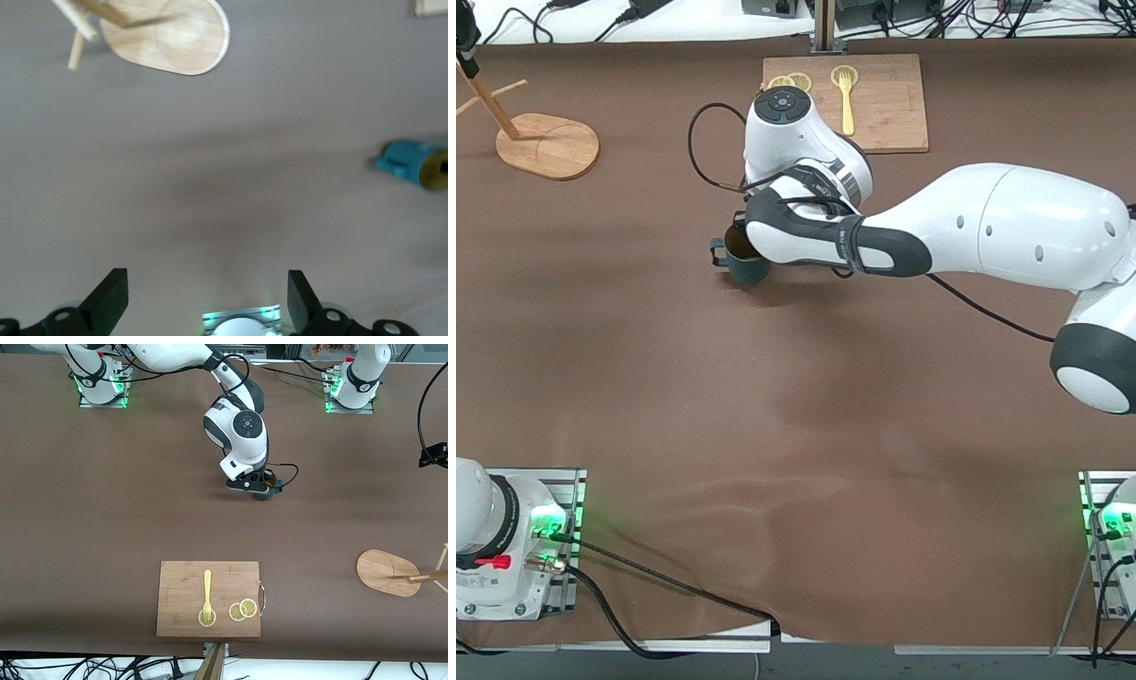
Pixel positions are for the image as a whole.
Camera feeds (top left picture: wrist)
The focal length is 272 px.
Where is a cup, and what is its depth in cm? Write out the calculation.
Location: (409, 163)
Edge pixels: (409, 182), (419, 141)
Apparent size = √((419 - 409)² + (182 - 141)²) = 42 px
Physical size ≈ 7.9 cm
Depth = focal length · physical size / apparent size = 272 · 7.9 / 42 = 51.2 cm
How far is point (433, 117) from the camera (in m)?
0.539
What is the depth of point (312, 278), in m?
0.659
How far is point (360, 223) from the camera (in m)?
0.614
